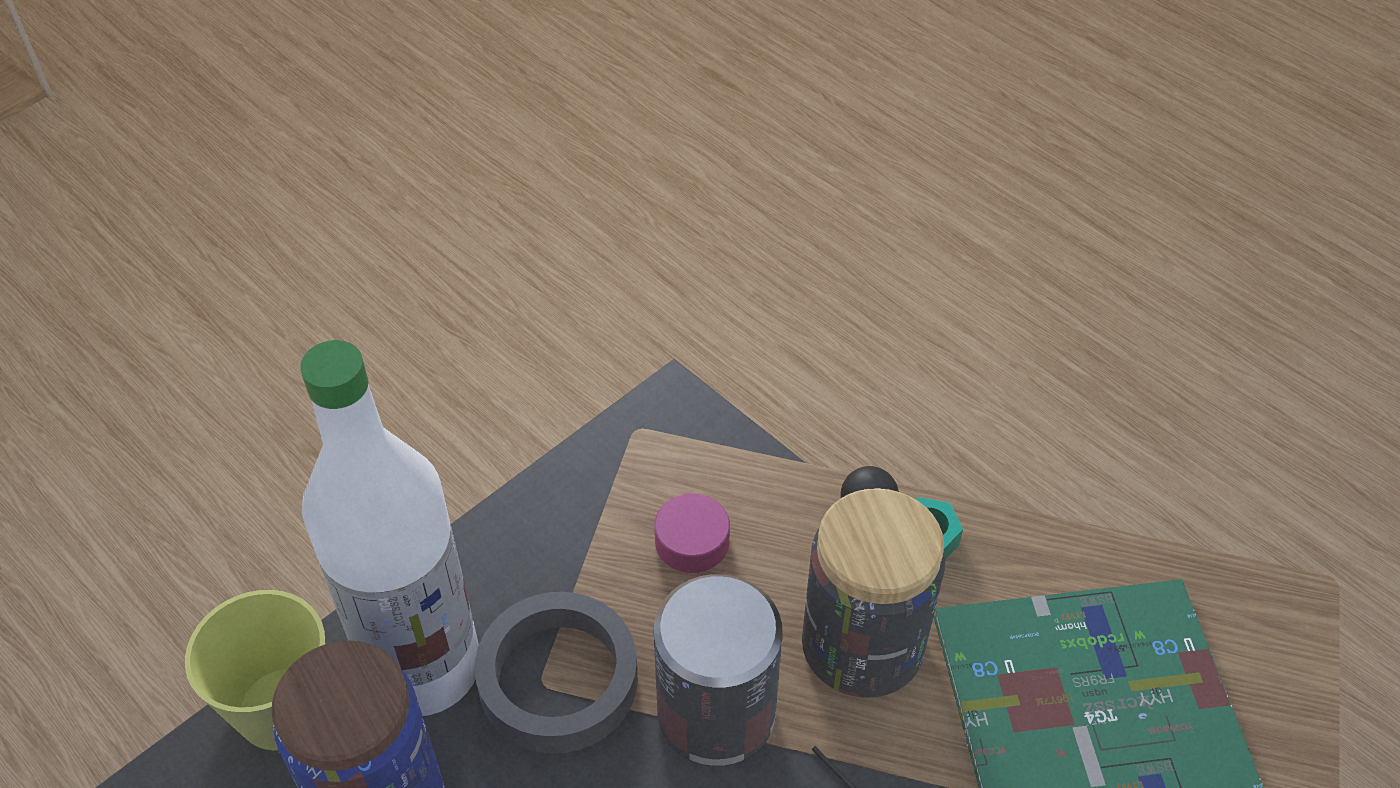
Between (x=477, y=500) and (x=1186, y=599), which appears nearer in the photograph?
(x=1186, y=599)

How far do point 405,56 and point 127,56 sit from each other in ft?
1.621

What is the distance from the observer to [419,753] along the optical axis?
818 millimetres

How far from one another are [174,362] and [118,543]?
1.042 feet

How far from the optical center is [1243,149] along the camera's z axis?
249.3cm

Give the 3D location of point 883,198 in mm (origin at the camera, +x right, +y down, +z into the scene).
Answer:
(298, -318, 2419)

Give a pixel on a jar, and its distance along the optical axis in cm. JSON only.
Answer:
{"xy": [872, 592], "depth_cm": 84.6}

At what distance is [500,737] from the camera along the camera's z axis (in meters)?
0.927

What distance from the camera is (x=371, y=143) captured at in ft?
8.209

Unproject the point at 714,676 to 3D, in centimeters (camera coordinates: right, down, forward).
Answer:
(0.8, 15.8, 83.0)

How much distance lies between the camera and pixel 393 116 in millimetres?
2545

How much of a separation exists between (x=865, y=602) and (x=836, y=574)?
0.080ft

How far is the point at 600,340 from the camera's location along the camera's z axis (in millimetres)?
2229

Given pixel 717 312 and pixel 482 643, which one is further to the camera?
pixel 717 312

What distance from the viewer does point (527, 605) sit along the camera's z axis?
0.958m

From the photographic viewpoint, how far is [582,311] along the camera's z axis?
226.5cm

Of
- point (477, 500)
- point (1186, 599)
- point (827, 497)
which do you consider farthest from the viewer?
point (477, 500)

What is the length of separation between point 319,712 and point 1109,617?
0.502 metres
